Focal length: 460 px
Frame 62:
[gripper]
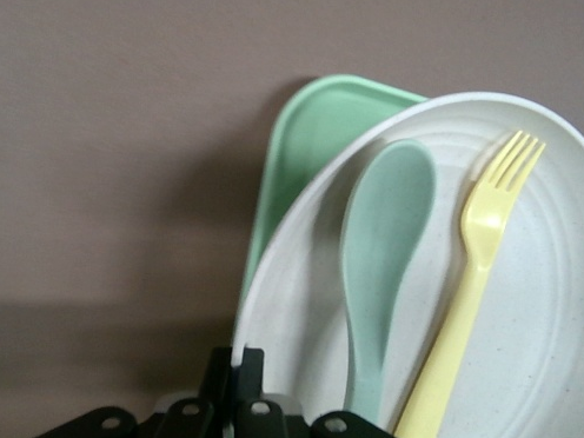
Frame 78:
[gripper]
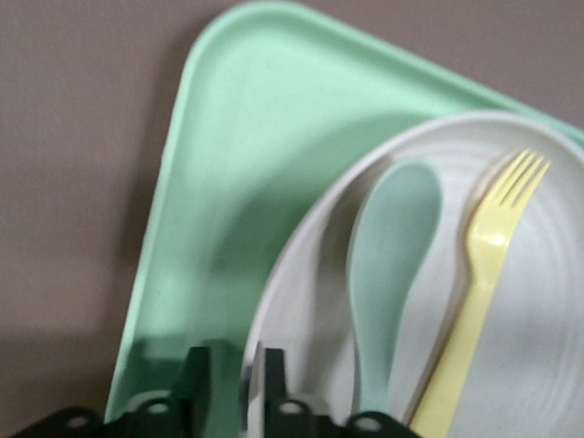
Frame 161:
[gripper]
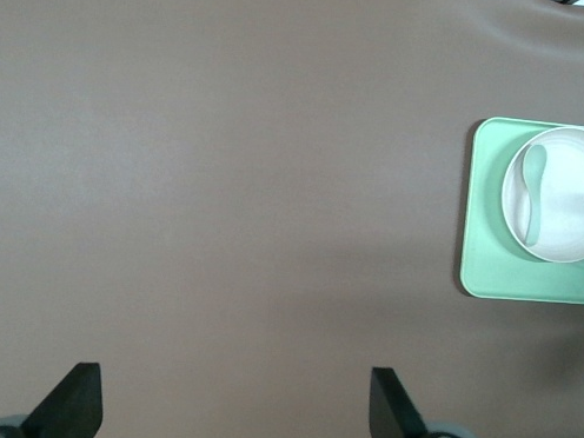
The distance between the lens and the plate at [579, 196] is 0.70 m.
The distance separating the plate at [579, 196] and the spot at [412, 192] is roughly 0.25 m.
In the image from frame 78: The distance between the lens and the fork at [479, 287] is 0.20 m.
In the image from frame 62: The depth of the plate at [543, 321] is 0.24 m.
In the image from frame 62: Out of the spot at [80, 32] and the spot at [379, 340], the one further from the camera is the spot at [379, 340].
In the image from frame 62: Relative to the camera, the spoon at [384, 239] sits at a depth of 0.19 m.
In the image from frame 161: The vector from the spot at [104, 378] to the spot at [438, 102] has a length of 0.62 m.
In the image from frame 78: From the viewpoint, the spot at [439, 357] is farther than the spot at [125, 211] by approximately 0.05 m.
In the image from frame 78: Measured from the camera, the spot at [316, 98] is 0.17 m away.
